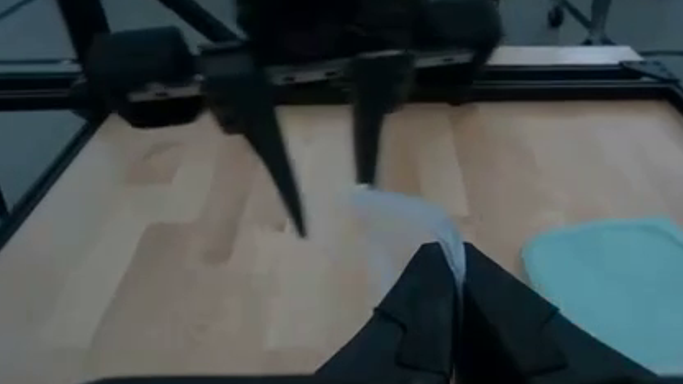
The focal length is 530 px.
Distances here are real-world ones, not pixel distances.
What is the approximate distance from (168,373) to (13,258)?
0.204m

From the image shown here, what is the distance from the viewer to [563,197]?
20.35 inches

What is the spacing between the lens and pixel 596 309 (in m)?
0.395

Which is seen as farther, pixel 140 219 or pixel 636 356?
pixel 140 219

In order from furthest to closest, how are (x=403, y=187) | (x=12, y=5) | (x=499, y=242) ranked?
(x=12, y=5) > (x=403, y=187) > (x=499, y=242)

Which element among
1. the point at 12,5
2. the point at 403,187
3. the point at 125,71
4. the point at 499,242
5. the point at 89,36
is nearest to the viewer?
the point at 125,71

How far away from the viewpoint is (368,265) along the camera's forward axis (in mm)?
456

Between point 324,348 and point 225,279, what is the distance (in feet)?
0.367

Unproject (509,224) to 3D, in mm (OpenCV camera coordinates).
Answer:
(159, 30, 489)

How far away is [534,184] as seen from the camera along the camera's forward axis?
21.16 inches

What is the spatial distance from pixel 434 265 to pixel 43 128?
2.539 feet

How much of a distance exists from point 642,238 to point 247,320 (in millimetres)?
345

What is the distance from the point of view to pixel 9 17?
10.362 feet

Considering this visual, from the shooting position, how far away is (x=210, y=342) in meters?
0.403

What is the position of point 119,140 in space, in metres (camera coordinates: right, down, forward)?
(-0.255, -0.060, 0.646)

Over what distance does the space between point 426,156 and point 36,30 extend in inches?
122.14

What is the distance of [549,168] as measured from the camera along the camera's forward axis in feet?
1.830

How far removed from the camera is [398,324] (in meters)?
0.070

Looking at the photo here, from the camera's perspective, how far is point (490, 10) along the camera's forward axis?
0.256 m

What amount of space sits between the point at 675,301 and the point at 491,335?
41.0 centimetres

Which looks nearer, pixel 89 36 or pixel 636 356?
pixel 636 356

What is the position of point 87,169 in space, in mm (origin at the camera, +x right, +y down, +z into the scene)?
(-269, -24, 600)
